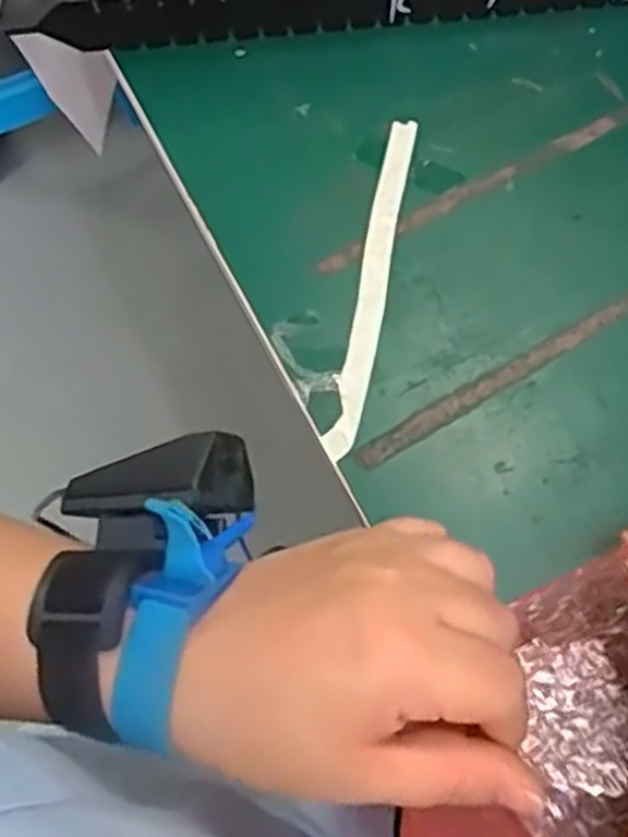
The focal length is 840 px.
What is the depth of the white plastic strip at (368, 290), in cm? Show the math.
Edge pixels: (412, 119), (335, 463)
Physical size ≈ 15.4 cm
Size in pixels = sqrt((412 - 335)^2 + (463 - 119)^2) = 353 px
Distance = focal length * physical size / size in pixels = 840 * 15.4 / 353 = 36.6 cm
